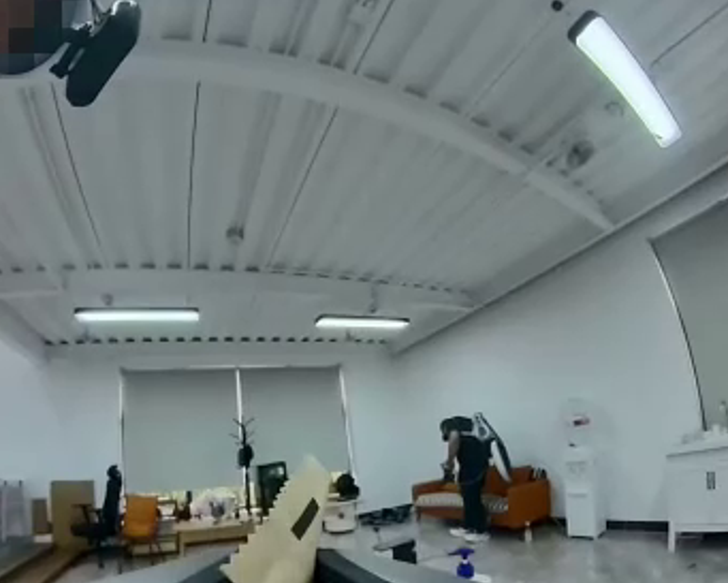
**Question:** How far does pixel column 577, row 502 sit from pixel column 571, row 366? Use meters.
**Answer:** Approximately 1.337 m.

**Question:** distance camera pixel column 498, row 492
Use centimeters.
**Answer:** Approximately 317.9 cm.

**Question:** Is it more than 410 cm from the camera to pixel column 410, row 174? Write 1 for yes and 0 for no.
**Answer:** 0

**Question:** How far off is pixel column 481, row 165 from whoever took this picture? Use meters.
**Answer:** Approximately 2.374 m.

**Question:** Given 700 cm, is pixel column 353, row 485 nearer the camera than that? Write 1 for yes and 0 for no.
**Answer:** 1

